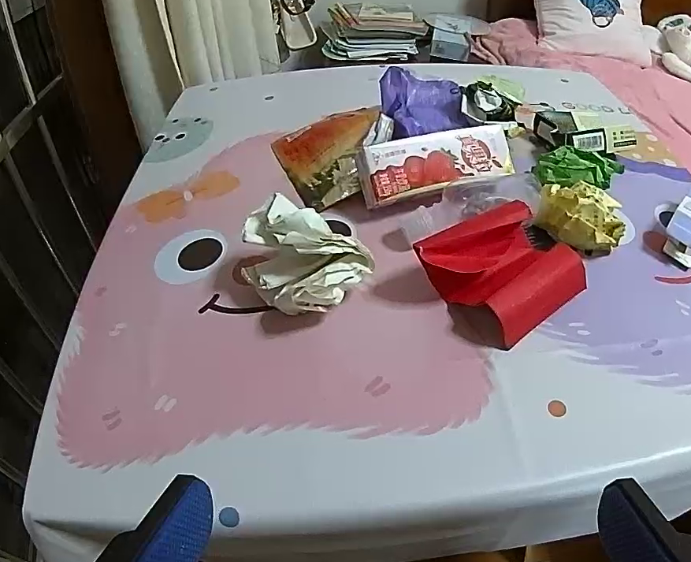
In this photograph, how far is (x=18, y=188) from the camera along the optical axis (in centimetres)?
65.9

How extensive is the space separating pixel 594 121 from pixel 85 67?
0.822 meters

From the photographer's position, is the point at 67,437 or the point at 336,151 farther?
the point at 336,151

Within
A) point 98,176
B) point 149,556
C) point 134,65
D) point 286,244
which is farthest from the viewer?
point 98,176

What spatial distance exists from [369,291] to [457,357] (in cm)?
8.1

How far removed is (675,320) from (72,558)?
463 millimetres

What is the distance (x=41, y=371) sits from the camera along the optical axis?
0.663m

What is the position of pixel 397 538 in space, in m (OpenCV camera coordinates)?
(0.026, 0.139, 0.236)

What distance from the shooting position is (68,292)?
78.5 cm

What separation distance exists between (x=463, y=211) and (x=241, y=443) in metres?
0.249

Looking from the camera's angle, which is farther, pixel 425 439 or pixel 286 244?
pixel 286 244

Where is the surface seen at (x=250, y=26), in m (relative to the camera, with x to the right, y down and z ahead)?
(-0.215, -0.550, 0.934)

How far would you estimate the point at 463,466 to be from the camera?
24.6cm

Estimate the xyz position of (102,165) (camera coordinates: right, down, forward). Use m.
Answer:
(-0.483, -0.241, 0.867)

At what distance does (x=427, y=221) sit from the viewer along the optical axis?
1.282 ft

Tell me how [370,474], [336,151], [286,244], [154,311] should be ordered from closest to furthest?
[370,474]
[286,244]
[154,311]
[336,151]

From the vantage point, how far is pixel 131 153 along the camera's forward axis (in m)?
0.858

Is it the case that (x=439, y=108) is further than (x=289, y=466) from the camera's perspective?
Yes

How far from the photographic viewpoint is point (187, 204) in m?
0.446

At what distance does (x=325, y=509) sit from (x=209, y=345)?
0.461 ft

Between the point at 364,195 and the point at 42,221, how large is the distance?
0.636 meters

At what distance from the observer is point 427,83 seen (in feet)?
1.660

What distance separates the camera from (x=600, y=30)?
1128 mm
